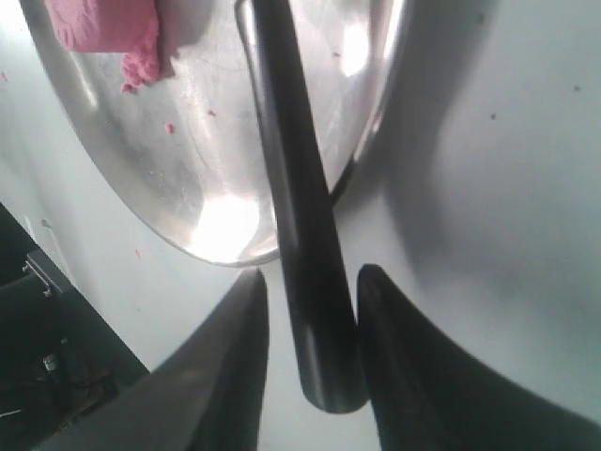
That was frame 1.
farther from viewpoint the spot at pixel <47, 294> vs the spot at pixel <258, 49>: spot at pixel <47, 294>
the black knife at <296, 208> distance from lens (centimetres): 10.8
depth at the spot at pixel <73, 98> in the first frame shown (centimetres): 26.3
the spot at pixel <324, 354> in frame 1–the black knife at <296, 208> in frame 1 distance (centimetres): 3.4
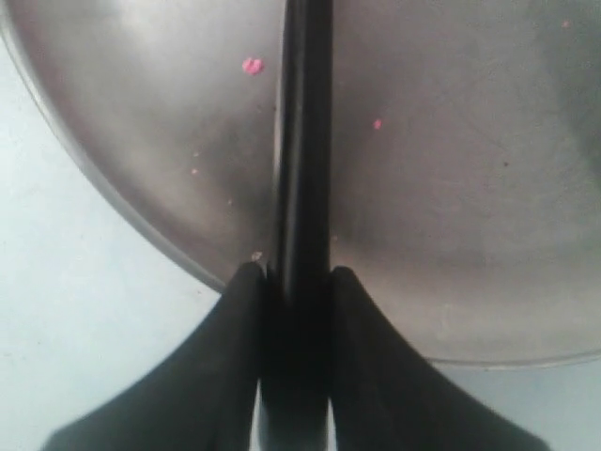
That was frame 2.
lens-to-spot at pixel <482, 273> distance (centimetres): 13.4
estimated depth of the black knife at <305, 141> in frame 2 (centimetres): 11.5
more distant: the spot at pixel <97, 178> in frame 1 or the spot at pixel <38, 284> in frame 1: spot at pixel <38, 284> in frame 1
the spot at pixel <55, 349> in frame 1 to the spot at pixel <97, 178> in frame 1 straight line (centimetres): 29.9
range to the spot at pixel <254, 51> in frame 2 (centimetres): 12.8
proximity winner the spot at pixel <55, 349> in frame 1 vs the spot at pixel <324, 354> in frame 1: spot at pixel <324, 354> in frame 1
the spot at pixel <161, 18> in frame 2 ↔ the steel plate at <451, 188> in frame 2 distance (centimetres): 9.4
